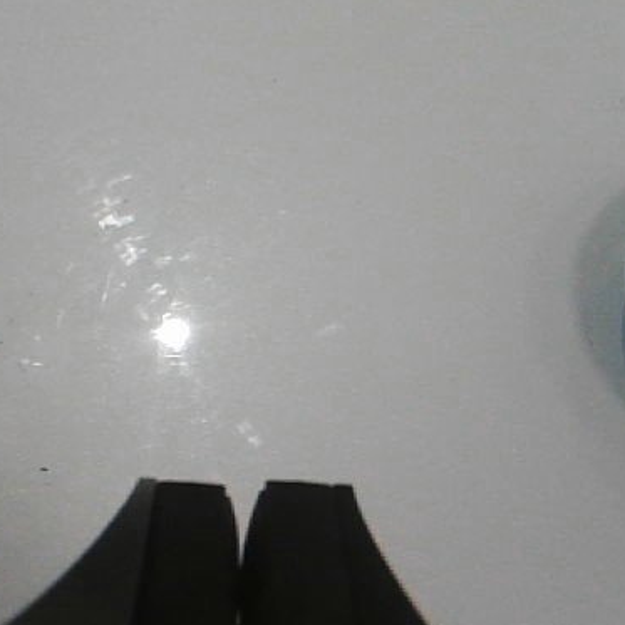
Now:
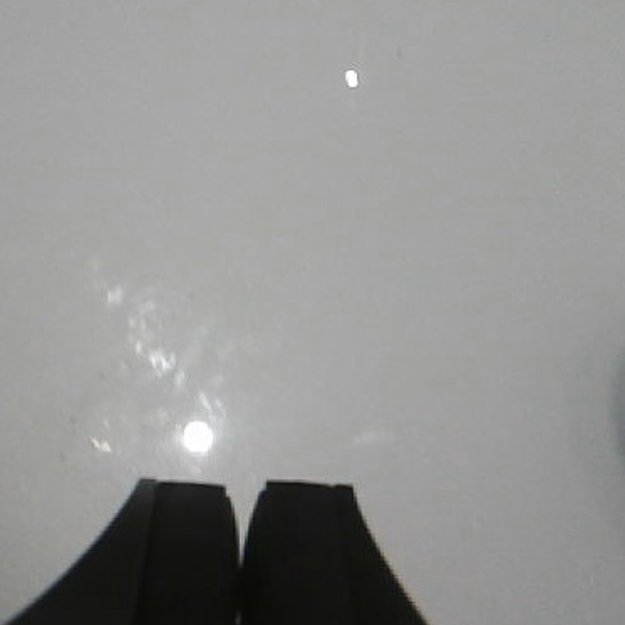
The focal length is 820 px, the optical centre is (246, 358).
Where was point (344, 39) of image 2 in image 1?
out of view
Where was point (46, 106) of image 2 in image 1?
out of view
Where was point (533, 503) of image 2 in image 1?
[493, 393]
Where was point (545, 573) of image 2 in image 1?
[505, 465]
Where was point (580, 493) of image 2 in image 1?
[542, 380]
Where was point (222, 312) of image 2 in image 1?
[160, 208]
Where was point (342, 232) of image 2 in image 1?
[288, 112]
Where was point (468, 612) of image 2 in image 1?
[425, 509]
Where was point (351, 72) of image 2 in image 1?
out of view
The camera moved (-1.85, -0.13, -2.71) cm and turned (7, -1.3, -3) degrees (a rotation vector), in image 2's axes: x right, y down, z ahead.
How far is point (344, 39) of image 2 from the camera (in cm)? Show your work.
In image 1: out of view, so can't triangulate
Depth ≈ 60.2 cm
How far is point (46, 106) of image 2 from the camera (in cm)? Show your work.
In image 1: out of view, so can't triangulate
Depth ≈ 56.6 cm
